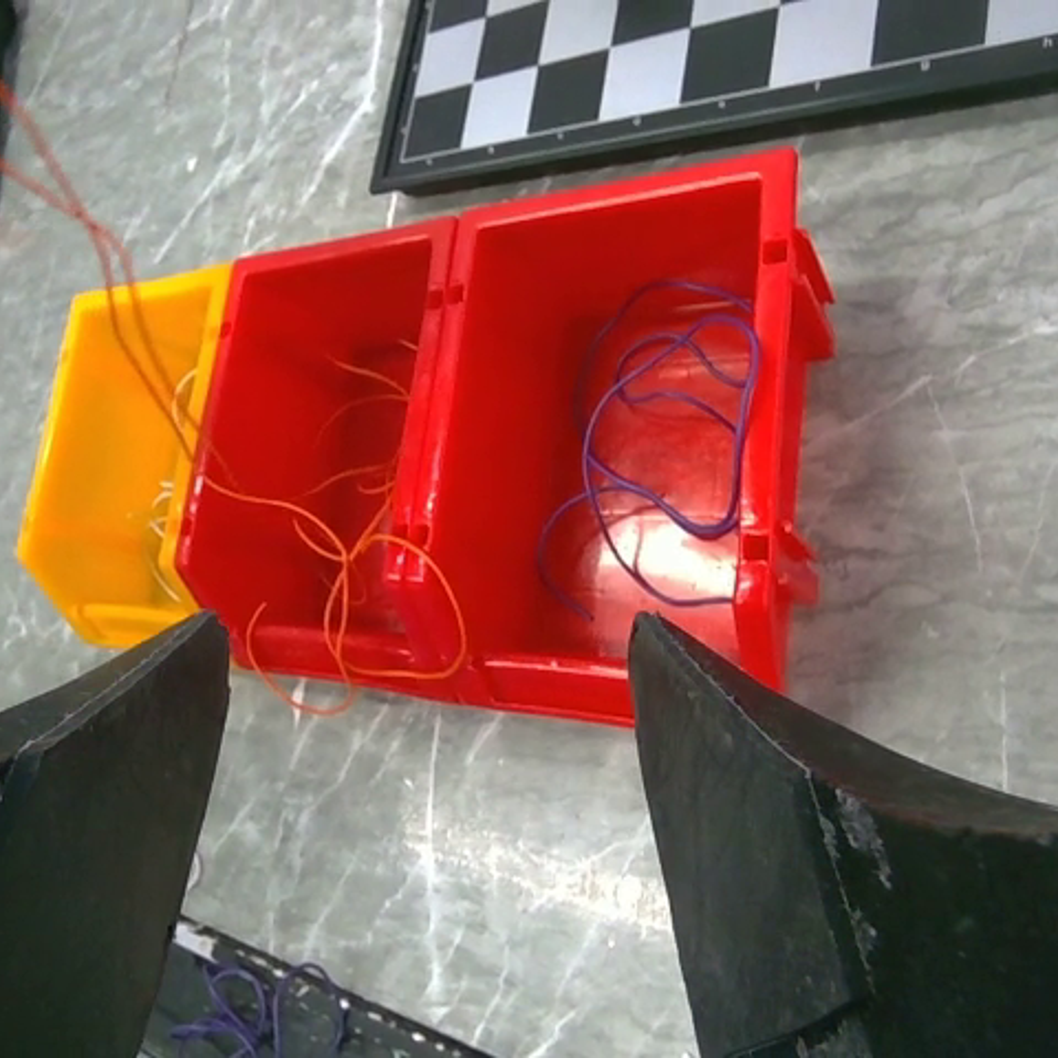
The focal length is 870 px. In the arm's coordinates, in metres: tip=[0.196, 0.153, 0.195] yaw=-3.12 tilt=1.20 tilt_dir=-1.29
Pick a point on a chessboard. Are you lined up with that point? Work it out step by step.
Chessboard: at (508, 87)
Spot straight below the gripper: (745, 689)
Gap right in the picture ≈ -0.082 m
Gap up in the picture ≈ 0.277 m
Picture right, in the arm's axes = (cos(yaw), sin(yaw)) = (cos(-3.12), sin(-3.12)) = (-1.000, -0.022)
Picture up, in the arm's axes = (-sin(yaw), cos(yaw)) = (0.022, -1.000)
Move = gap right · picture right + gap up · picture up = -0.082 · (-1.000, -0.022) + 0.277 · (0.022, -1.000) = (0.088, -0.275) m
Goal = tip + move = (0.196, 0.153) + (0.088, -0.275) = (0.284, -0.122) m
Length of the move = √(0.088² + (-0.275)²) = 0.289 m
Lined up (within 0.02 m)? 0.289 ≥ 0.02, so no
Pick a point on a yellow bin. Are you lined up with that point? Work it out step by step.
Yellow bin: at (100, 530)
Spot straight below the gripper: (745, 689)
Gap right in the picture ≈ -0.318 m
Gap up in the picture ≈ 0.090 m
Picture right, in the arm's axes = (cos(yaw), sin(yaw)) = (cos(-3.12), sin(-3.12)) = (-1.000, -0.022)
Picture up, in the arm's axes = (-sin(yaw), cos(yaw)) = (0.022, -1.000)
Move = gap right · picture right + gap up · picture up = -0.318 · (-1.000, -0.022) + 0.090 · (0.022, -1.000) = (0.320, -0.083) m
Goal = tip + move = (0.196, 0.153) + (0.320, -0.083) = (0.516, 0.070) m
Length of the move = √(0.320² + (-0.083)²) = 0.331 m
Lined up (within 0.02 m)? 0.331 ≥ 0.02, so no
